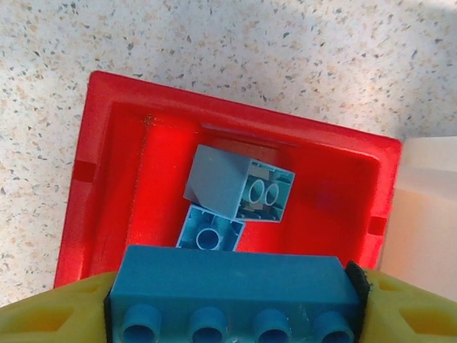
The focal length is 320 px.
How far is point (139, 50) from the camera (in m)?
0.181
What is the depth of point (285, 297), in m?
0.075
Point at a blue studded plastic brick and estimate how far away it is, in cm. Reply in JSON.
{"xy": [191, 308], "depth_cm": 7.3}
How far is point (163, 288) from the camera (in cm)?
7.4
